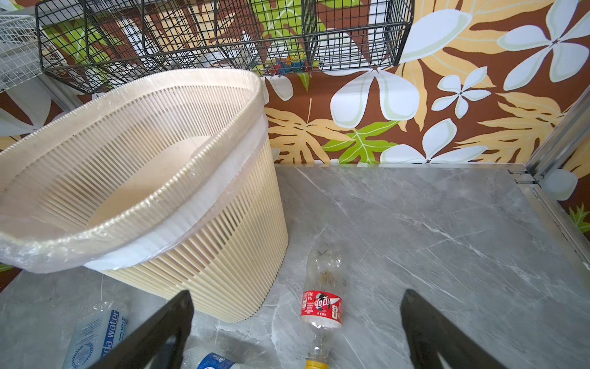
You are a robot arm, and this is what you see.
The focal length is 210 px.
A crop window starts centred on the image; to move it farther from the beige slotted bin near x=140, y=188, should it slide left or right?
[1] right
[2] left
1
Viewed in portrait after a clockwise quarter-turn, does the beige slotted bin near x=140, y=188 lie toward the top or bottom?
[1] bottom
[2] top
2
